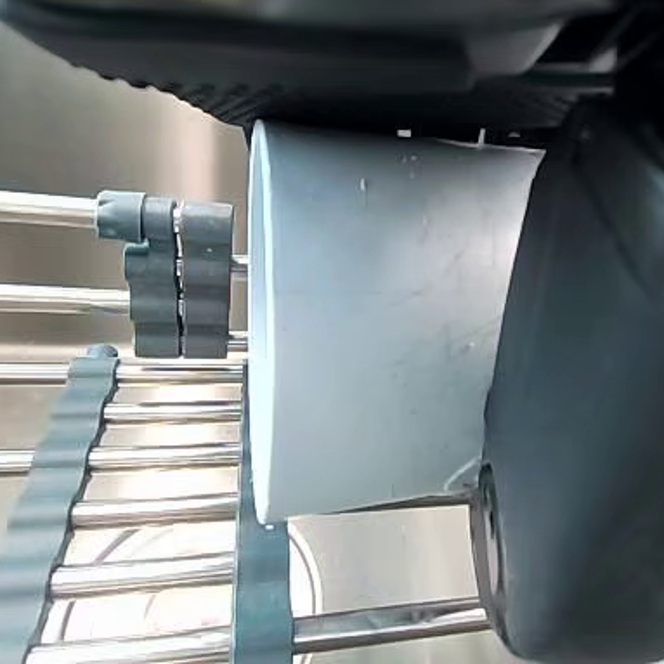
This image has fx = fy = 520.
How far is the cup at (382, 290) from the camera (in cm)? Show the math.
Physical size ≈ 5.8 cm
Edge pixels: (361, 509), (397, 140)
Size in pixels = sqrt((397 - 361)^2 + (509 - 140)^2) = 371 px
Distance from the camera = focal length * physical size / size in pixels = 520 * 5.8 / 371 = 8.1 cm
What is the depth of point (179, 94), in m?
0.065
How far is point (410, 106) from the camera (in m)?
0.070
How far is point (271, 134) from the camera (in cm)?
7.8
